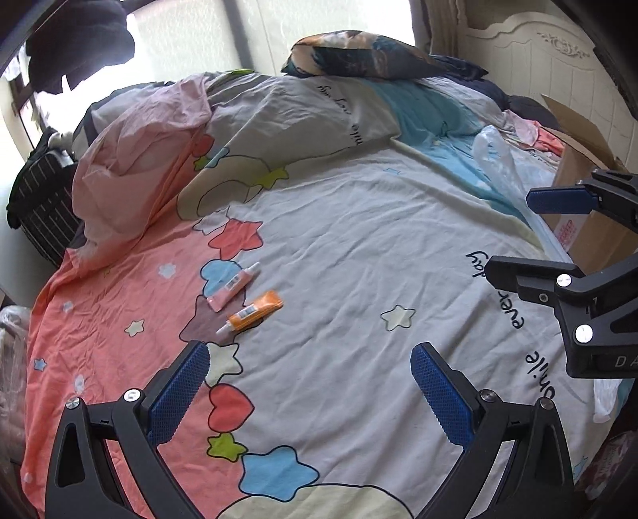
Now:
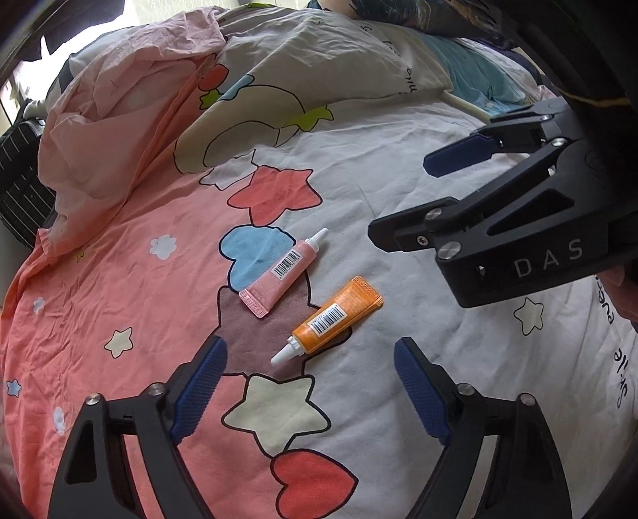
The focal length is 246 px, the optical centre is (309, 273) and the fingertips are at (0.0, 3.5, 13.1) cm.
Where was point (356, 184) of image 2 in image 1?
[284, 232]
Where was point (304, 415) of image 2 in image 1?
[230, 364]
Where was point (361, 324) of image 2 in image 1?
[268, 316]
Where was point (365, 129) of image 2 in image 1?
[309, 186]
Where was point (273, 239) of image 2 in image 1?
[230, 268]
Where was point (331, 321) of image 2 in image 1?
[248, 312]
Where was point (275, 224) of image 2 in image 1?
[233, 259]
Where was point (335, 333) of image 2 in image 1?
[252, 320]
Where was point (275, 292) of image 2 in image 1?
[225, 297]
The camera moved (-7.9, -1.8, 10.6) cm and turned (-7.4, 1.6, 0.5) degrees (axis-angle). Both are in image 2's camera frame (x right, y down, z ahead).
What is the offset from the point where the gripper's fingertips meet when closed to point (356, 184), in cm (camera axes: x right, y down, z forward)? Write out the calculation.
Same point in image 1: (284, 232)
Lens distortion: small
Without the rotation = (284, 232) rotated by (7.4, -1.6, -0.5) degrees = (276, 198)
Shift in x = 276 - 356 = -80 px
Pixels from centre = 276 - 309 = -33 px
Depth = (focal length * move right - pixels from centre * move ahead) / shift = (246 * (-7.9) - (-33) * 10.6) / (-80) = (-1943.4 - (-349.8)) / (-80) = -1593.6 / (-80) = 19.9 cm
Right of the camera ≈ 4.0 cm
Down from the camera ≈ -7.6 cm
Offset = (right, down, depth) - fingertips = (4.0, -7.6, 19.9) - (0.0, 3.5, 13.1) = (4.0, -11.1, 6.8) cm
Is that point where the fingertips would close? no
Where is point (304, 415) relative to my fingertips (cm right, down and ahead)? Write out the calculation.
Same point in image 1: (230, 364)
Lens distortion: significant, but it mostly cancels in the depth
Without the rotation = (230, 364) rotated by (7.4, -1.6, -0.5) degrees = (226, 331)
Shift in y = 331 - 415 = -84 px
Pixels from centre = 331 - 273 = 58 px
Depth = (focal length * move down - pixels from centre * move ahead) / shift = (246 * (-1.8) - 58 * 10.6) / (-84) = (-442.8 - 614.8) / (-84) = -1057.6 / (-84) = 12.6 cm
Right of the camera ≈ -0.3 cm
Down from the camera ≈ 8.2 cm
Offset = (right, down, depth) - fingertips = (-0.3, 8.2, 12.6) - (0.0, 3.5, 13.1) = (-0.3, 4.7, -0.5) cm
Is that point where the fingertips would close? no
